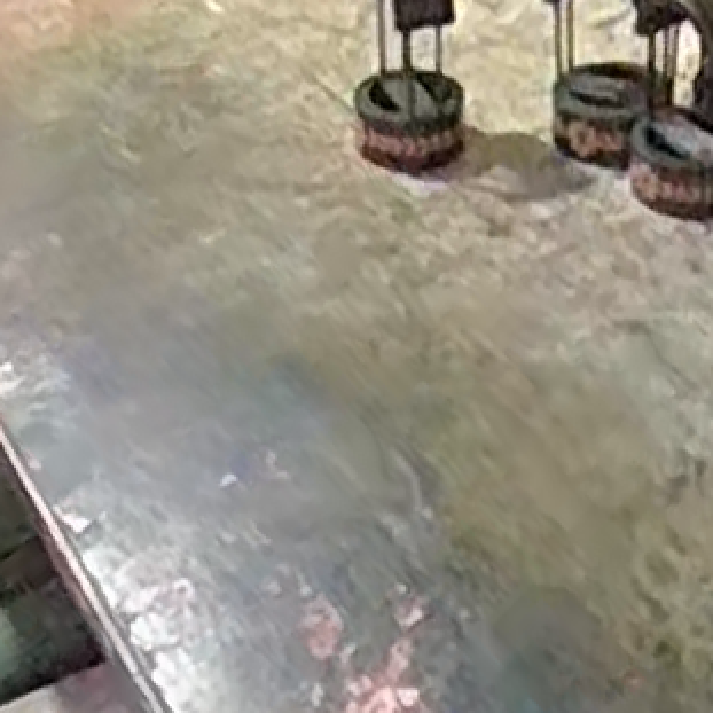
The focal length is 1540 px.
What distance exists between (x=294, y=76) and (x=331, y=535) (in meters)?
0.407

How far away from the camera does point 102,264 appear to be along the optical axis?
2.757 ft

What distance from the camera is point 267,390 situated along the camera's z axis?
73.6 centimetres

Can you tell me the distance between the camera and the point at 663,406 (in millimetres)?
707

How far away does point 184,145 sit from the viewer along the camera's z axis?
2.986 feet

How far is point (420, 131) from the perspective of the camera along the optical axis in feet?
2.905

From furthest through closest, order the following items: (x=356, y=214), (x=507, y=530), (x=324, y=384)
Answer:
(x=356, y=214)
(x=324, y=384)
(x=507, y=530)

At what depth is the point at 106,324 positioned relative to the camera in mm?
804

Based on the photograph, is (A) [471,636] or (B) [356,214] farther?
(B) [356,214]

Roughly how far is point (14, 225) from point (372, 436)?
0.945 feet

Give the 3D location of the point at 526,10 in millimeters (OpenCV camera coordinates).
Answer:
(116, -237, 1054)

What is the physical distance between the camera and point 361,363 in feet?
2.441

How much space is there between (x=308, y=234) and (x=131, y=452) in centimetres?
18.7

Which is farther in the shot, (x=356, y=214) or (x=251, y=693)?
(x=356, y=214)

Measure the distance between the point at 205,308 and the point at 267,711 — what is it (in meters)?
0.263

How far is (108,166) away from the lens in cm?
89.1

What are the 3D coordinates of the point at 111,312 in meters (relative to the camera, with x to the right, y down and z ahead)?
(-0.130, -0.023, 0.811)

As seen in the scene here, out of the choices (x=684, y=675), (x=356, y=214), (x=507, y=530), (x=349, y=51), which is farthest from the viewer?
(x=349, y=51)

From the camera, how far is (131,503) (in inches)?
27.26

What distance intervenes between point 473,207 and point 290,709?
0.354m

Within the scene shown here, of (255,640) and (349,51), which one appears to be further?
(349,51)

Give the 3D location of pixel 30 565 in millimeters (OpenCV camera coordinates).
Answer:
(-245, 157, 1154)

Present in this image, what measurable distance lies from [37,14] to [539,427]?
1.865 feet
